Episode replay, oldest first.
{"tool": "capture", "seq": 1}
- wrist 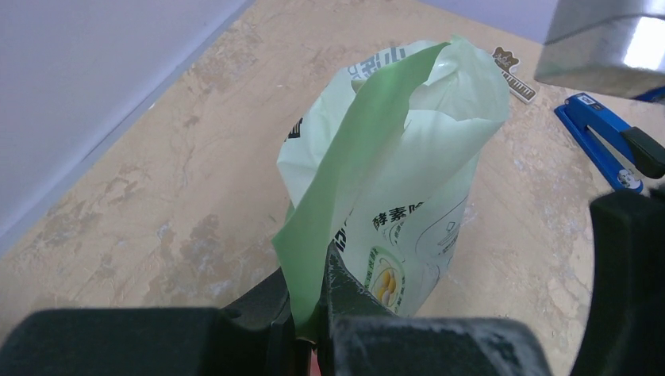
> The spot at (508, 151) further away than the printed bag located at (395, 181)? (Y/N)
Y
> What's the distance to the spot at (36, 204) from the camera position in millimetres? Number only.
422
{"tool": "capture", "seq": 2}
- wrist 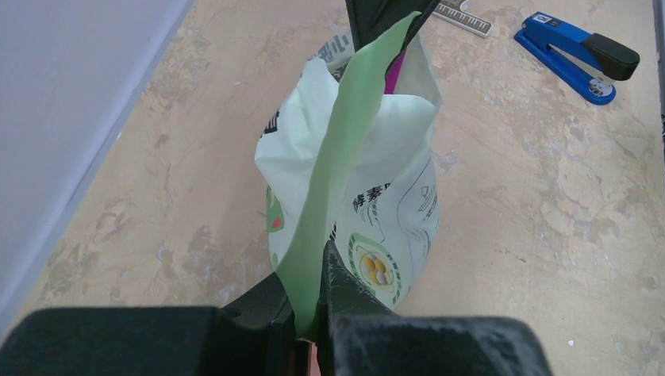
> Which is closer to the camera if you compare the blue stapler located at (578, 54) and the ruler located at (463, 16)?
blue stapler
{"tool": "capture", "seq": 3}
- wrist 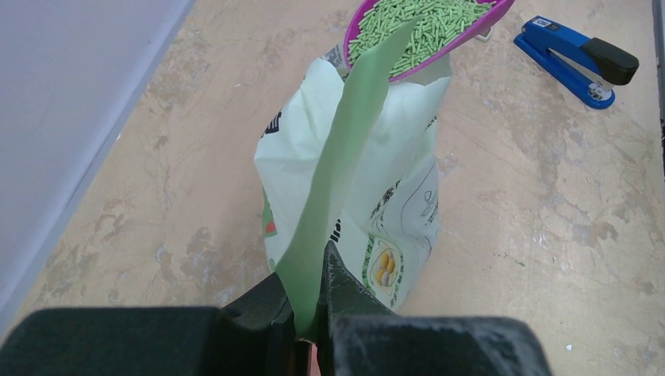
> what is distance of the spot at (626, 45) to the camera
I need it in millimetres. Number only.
467
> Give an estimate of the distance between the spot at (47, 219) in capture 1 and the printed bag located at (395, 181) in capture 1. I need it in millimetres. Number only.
446
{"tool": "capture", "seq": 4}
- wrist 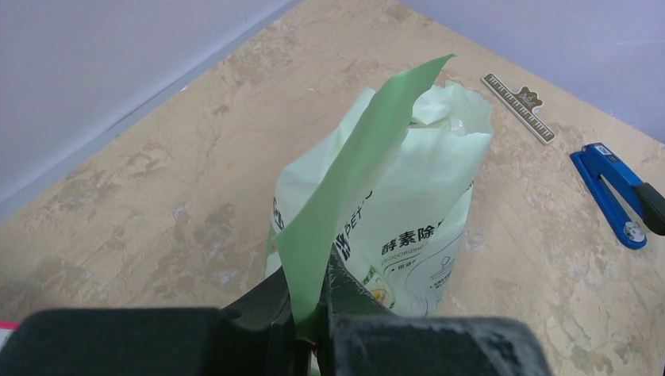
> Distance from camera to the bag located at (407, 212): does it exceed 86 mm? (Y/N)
Y
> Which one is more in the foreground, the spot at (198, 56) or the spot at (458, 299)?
spot at (458, 299)
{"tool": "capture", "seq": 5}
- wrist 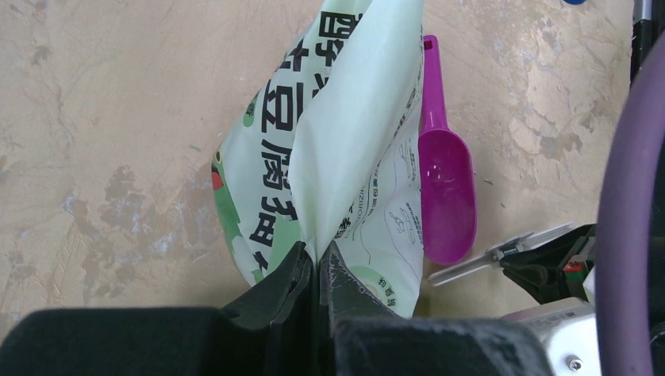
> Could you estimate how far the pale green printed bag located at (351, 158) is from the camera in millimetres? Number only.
136
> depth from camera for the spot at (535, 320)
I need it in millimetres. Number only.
152
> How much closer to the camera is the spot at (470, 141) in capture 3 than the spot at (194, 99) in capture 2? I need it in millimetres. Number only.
68
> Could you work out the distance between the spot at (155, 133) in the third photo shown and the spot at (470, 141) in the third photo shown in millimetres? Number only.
430
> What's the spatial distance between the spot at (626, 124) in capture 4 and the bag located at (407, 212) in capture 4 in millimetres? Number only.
578
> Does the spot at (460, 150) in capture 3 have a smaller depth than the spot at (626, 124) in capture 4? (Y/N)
Y
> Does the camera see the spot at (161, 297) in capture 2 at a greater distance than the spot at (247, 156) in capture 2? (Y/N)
N
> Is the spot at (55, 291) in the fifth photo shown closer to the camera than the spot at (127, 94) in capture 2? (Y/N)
Y
